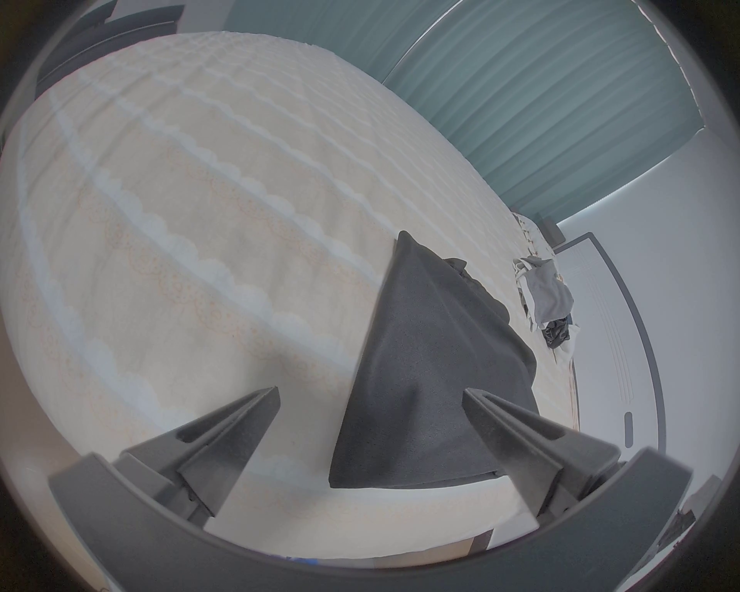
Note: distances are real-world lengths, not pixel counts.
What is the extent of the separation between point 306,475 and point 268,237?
0.503 ft

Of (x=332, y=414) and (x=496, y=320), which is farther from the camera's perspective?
(x=496, y=320)

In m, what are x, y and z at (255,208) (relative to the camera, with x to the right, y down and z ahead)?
(-0.085, -0.066, 0.131)

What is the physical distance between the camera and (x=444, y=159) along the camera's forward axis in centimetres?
55.3

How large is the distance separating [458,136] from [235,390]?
1687 millimetres

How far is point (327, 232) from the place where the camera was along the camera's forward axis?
6.39 inches

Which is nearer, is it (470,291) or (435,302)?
(435,302)

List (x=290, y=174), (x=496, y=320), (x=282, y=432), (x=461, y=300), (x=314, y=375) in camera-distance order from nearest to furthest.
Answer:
(x=282, y=432) < (x=314, y=375) < (x=290, y=174) < (x=461, y=300) < (x=496, y=320)

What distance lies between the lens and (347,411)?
4.38 inches

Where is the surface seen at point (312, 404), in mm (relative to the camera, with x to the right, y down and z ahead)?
(-33, 63, 106)

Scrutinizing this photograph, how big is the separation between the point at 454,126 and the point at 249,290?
5.350 ft

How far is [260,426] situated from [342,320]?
84 mm

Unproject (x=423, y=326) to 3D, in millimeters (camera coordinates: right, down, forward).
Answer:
(46, 25, 163)

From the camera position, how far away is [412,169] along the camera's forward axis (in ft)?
1.084

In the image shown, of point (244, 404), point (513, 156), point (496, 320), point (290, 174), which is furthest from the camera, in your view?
point (513, 156)

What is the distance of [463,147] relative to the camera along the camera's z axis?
1139mm

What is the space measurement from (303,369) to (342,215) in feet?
0.455

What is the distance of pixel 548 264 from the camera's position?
1.400 feet

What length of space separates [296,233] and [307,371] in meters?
0.100

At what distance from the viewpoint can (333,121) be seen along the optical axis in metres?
0.250

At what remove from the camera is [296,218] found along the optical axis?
15.0 cm

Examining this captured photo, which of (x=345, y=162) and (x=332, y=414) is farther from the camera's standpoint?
(x=345, y=162)

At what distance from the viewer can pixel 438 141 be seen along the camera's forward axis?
67.4 cm
